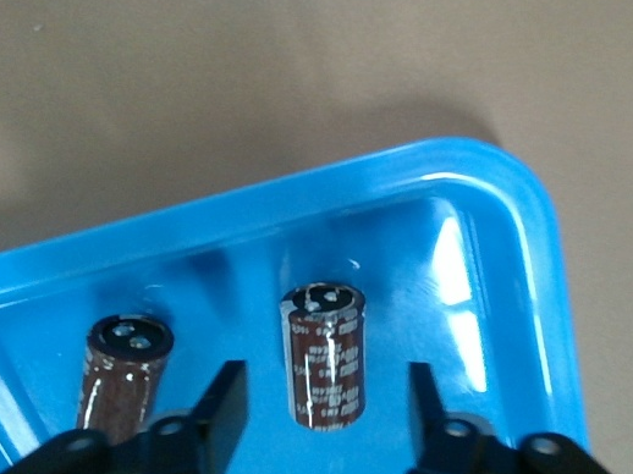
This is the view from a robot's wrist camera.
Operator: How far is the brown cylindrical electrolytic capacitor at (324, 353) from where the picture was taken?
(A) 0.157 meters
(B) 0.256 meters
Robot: A
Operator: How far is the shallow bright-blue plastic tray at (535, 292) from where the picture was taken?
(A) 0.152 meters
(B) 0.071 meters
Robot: A
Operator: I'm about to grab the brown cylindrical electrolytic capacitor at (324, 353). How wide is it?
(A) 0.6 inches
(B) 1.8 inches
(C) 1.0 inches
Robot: C
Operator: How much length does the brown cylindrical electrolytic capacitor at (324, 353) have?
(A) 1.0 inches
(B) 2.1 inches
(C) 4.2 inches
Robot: B
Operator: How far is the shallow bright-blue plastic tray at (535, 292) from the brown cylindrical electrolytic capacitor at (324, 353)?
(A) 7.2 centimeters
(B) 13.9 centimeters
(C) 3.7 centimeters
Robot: A
